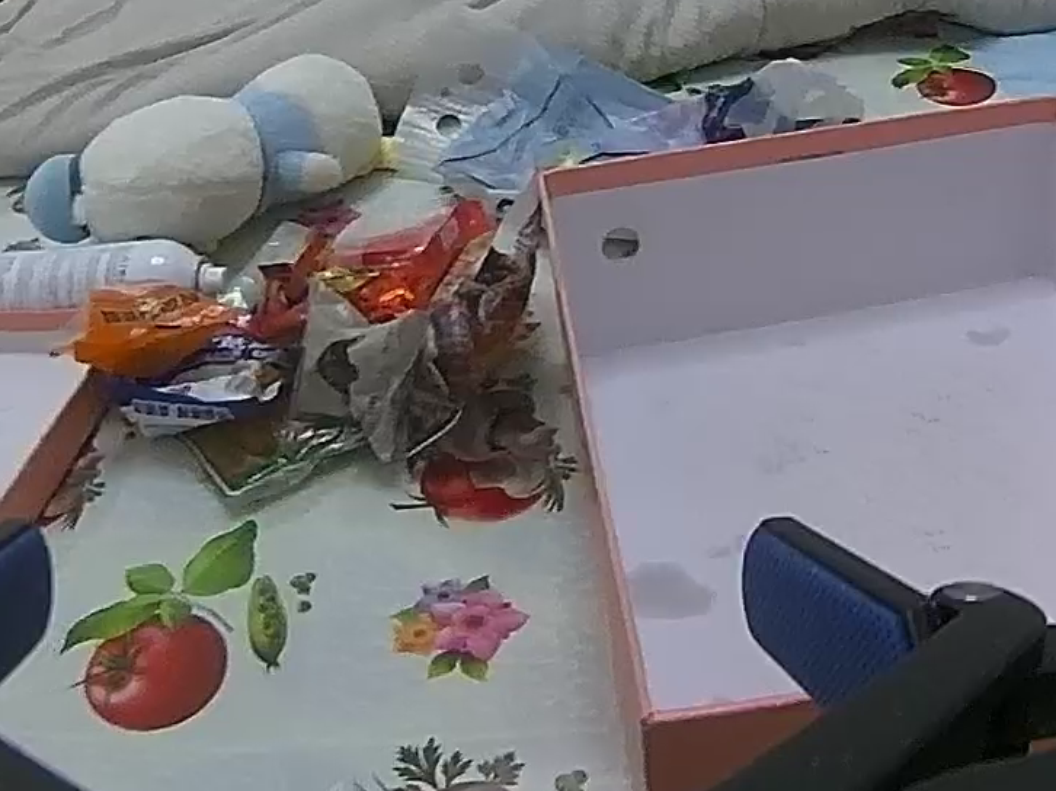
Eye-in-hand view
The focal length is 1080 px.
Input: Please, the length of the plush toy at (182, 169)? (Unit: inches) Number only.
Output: 10.3
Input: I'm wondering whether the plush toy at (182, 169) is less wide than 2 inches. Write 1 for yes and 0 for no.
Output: 0
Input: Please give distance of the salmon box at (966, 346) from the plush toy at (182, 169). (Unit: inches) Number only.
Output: 19.4
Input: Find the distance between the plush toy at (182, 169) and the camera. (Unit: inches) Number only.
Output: 27.7
